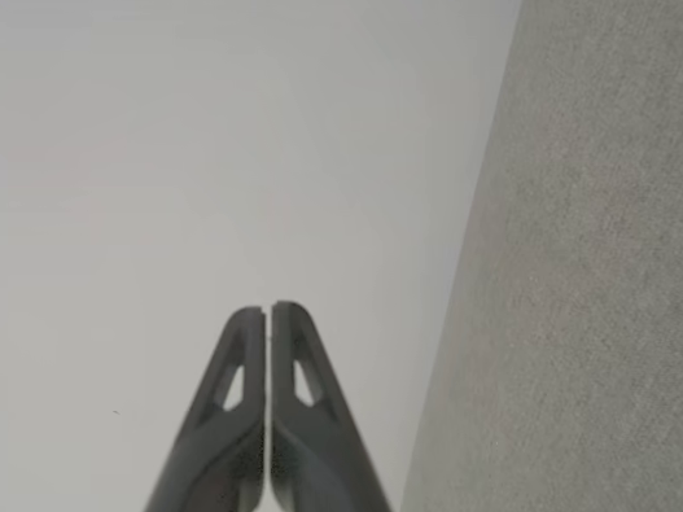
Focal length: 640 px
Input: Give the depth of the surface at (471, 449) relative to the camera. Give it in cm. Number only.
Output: 42.1
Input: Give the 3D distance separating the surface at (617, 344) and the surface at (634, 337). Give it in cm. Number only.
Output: 1.2
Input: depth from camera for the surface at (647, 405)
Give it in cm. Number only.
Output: 24.1
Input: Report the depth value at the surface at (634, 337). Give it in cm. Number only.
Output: 24.9
